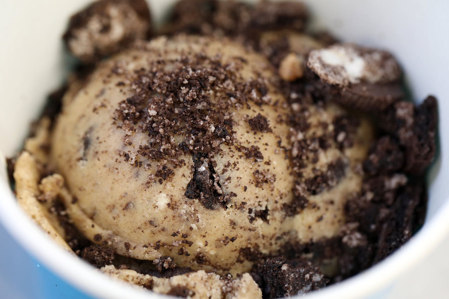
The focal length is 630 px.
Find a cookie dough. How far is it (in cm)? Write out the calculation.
Position in the image: (203, 155)
Edges: (52, 135), (360, 177)
Size in the image = √((360 - 52)² + (177 - 135)²) = 311 px
Physical size ≈ 5.9 cm
Distance from the camera = focal length · physical size / size in the image = 630 · 5.9 / 311 = 12.0 cm
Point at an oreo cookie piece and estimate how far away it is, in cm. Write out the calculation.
Position in the image: (358, 76)
Edges: (308, 56), (403, 94)
Size in the image = √((403 - 308)² + (94 - 56)²) = 102 px
Physical size ≈ 2.1 cm
Distance from the camera = focal length · physical size / size in the image = 630 · 2.1 / 102 = 13.0 cm
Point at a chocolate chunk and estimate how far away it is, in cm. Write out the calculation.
Position in the image: (291, 277)
Edges: (262, 275), (328, 280)
Size in the image = √((328 - 262)² + (280 - 275)²) = 66 px
Physical size ≈ 1.2 cm
Distance from the camera = focal length · physical size / size in the image = 630 · 1.2 / 66 = 11.5 cm
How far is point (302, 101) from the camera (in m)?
0.131
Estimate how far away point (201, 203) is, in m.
0.117
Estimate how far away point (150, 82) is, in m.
0.121
